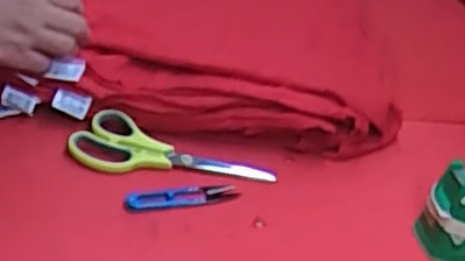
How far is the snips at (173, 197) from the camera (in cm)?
67.2
